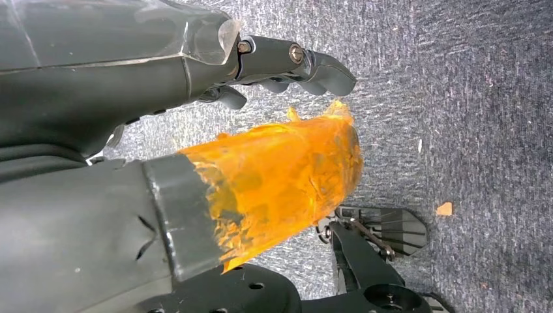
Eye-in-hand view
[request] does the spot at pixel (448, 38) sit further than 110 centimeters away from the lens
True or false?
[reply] false
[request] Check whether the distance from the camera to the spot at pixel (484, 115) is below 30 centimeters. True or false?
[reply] false
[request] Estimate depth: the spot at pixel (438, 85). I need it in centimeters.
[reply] 54.7
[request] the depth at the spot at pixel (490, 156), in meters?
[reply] 0.507
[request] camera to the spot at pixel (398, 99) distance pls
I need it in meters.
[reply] 0.590
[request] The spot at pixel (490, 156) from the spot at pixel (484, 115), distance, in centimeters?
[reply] 7.6
